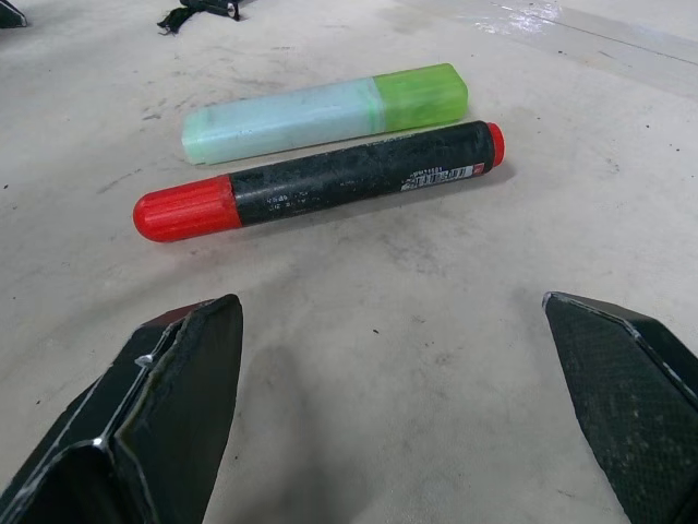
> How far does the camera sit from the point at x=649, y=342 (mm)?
68 mm.
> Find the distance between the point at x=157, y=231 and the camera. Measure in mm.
132 mm.
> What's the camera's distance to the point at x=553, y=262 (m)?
0.123 m.
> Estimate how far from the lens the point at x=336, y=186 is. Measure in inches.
5.5 in.
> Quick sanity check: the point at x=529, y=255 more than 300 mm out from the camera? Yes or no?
No.
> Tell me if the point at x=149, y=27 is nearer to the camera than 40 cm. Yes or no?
Yes.
